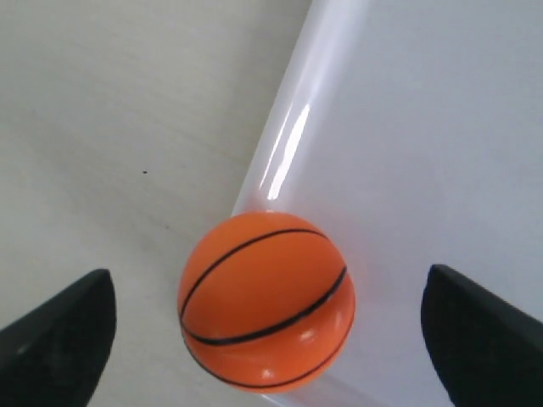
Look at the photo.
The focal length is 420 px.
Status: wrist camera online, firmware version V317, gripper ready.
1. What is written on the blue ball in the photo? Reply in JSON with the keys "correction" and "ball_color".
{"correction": "The ball is not blue, and no writing can be seen on it.", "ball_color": "orange"}
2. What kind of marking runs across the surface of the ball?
Curved black lines, like a basketball's
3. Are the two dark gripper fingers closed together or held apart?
The two dark gripper fingers are held apart.
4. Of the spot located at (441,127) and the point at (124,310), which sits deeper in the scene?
The point at (124,310) lies farther out.
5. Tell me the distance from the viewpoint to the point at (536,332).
I'd estimate 8.3 cm.
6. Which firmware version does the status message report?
V317
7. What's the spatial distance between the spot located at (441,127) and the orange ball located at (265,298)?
About 9.1 cm, straight-line.
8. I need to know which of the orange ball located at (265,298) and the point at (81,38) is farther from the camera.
The point at (81,38), by depth.
